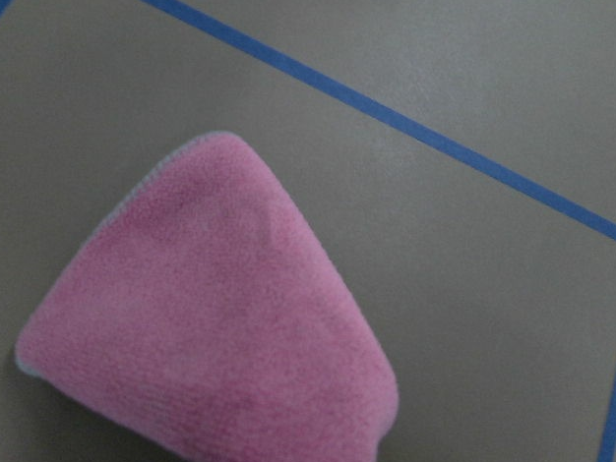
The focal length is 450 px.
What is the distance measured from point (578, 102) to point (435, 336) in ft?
0.614

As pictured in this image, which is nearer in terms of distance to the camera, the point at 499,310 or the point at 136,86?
the point at 136,86

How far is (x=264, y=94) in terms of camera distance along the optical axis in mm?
250

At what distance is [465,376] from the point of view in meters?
0.243

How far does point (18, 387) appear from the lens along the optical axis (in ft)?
0.641

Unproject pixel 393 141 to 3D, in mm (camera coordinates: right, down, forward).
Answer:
(49, -52, 262)

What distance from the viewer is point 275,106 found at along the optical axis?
0.249 metres

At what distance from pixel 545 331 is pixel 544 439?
5.8 centimetres

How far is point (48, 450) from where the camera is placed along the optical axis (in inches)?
7.62

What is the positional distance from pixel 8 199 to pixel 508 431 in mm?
276

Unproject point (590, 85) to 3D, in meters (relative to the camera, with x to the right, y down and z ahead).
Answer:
(0.190, -0.098, 0.304)

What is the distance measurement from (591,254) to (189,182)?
0.240m

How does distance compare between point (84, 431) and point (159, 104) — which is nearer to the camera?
point (84, 431)

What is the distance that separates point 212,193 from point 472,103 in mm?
171

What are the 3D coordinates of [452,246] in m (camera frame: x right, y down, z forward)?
(0.081, 0.009, 0.257)

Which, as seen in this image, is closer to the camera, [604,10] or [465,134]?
[465,134]

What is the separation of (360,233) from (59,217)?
0.149 meters

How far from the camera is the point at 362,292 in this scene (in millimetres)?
240

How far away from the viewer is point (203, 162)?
22.0 cm

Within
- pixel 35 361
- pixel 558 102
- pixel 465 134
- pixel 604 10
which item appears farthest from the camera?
pixel 604 10

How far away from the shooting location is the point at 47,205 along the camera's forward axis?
21.3cm

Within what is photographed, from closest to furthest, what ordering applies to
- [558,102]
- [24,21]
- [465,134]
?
[24,21] < [465,134] < [558,102]

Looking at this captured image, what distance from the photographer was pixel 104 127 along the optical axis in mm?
227
